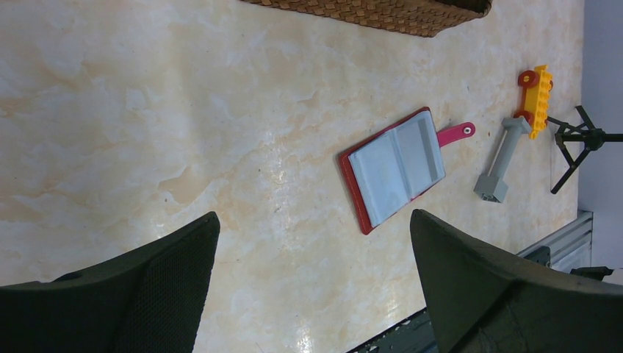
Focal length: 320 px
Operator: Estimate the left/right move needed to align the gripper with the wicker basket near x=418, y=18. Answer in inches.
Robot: Right 4.3 inches.
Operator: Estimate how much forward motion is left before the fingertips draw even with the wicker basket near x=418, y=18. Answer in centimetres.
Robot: 26.7 centimetres.
